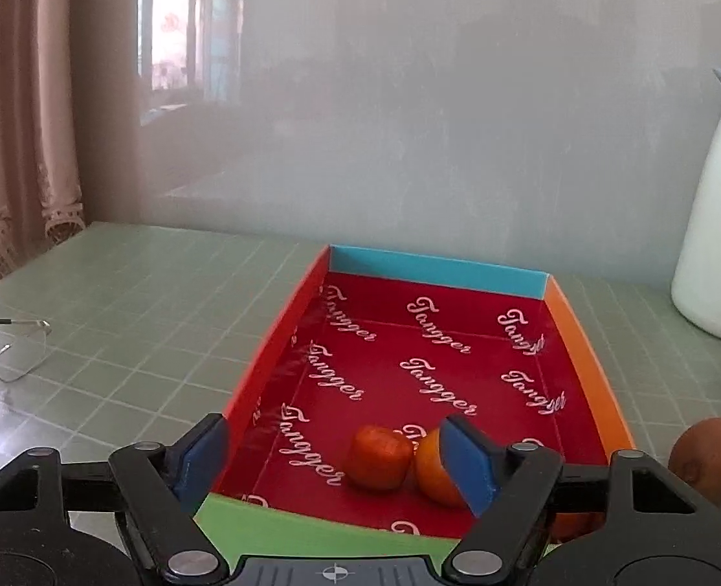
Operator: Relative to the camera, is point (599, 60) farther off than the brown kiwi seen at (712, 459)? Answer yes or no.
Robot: yes
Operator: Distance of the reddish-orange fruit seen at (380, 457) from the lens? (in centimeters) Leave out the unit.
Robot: 21.2
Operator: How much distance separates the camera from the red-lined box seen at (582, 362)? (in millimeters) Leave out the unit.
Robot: 249
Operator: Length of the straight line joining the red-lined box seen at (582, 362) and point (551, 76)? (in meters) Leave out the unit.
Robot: 0.337
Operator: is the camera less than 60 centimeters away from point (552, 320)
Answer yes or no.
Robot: yes
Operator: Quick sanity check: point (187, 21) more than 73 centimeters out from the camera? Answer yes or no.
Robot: no
